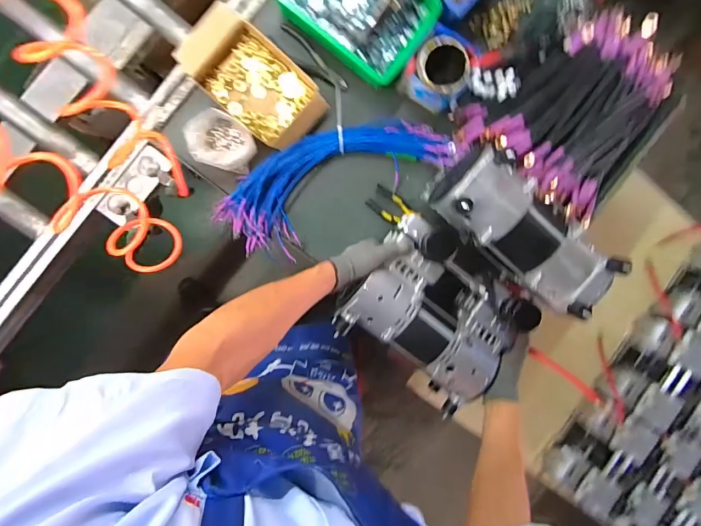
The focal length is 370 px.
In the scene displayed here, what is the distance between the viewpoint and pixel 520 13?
0.696m

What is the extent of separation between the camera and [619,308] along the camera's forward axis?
1.248 metres

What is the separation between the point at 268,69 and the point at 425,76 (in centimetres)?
28.4

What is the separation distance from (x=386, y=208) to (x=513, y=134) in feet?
0.939

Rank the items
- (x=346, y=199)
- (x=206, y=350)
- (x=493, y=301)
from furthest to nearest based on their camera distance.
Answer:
(x=346, y=199) → (x=493, y=301) → (x=206, y=350)

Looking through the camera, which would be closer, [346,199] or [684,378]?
[346,199]

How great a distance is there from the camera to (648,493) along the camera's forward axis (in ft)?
3.885

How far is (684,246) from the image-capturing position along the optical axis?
1.177 meters

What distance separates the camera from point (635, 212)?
3.813ft

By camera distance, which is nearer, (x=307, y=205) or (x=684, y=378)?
(x=307, y=205)

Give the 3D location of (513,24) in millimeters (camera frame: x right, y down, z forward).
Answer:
(325, -474, 702)

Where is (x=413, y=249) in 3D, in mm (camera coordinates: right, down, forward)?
(108, -24, 627)

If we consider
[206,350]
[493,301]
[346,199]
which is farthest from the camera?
[346,199]

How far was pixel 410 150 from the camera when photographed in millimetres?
692

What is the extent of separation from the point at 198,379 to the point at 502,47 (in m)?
0.772

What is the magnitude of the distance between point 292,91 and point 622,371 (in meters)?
1.286

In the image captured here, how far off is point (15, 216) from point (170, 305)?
738 millimetres

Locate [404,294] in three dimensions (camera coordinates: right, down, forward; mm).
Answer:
(93, 52, 632)

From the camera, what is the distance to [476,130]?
71.4cm

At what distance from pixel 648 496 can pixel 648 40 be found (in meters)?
1.342

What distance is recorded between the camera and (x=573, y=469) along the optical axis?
1.221 m

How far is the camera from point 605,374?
4.128 ft

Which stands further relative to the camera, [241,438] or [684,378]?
[684,378]
